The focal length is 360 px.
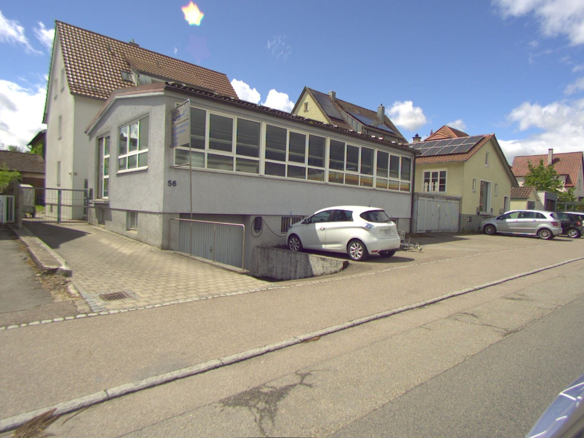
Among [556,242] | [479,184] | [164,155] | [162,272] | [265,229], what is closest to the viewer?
[162,272]

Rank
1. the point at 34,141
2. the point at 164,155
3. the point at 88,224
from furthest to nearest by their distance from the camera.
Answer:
the point at 34,141
the point at 88,224
the point at 164,155

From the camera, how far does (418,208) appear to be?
777 inches

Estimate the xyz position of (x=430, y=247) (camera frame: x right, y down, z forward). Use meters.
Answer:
(5.36, 1.06, 14.22)

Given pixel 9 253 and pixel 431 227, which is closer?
pixel 9 253

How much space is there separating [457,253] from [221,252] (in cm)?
793

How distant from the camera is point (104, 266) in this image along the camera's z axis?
7782 mm

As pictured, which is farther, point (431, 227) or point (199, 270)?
point (431, 227)

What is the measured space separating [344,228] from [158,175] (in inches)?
226

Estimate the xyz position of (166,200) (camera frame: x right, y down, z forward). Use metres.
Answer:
(-3.67, -0.52, 10.50)

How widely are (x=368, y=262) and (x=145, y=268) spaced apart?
5631mm

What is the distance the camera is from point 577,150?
55.6 metres

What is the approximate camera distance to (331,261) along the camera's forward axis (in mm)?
10220

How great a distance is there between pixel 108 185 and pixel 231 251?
240 inches

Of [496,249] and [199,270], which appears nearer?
[199,270]

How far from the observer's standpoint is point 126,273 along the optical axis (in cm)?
718

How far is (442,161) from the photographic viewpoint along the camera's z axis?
23.4 metres

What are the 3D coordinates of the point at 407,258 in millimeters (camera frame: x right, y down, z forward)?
(3440, 1132, 10925)

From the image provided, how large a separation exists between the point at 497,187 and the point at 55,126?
30751mm

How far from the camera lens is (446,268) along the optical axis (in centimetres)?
945

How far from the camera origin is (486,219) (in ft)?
75.5

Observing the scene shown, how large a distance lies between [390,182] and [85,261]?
16264mm

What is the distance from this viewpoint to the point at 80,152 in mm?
19233
